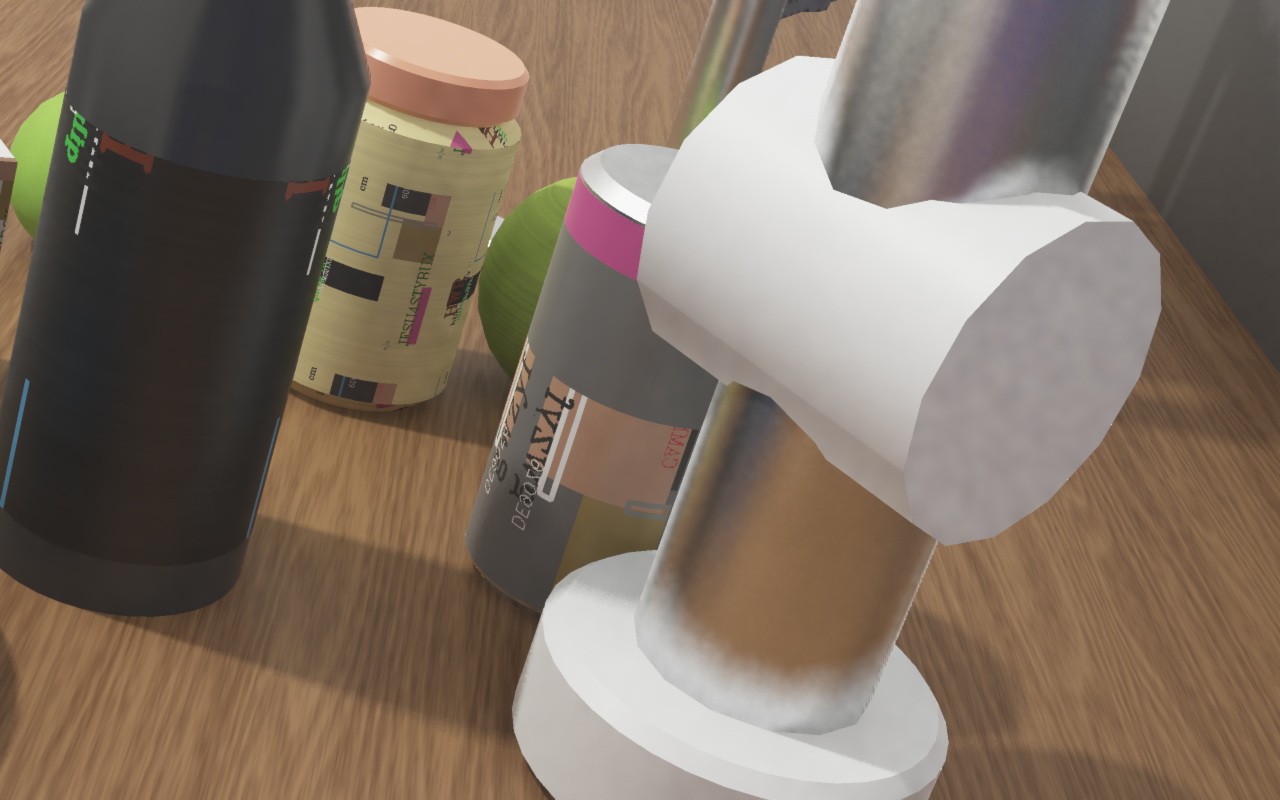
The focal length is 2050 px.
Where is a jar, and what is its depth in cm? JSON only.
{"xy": [412, 212], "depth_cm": 60.6}
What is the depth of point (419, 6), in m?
1.082
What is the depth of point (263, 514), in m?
0.565
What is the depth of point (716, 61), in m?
0.718
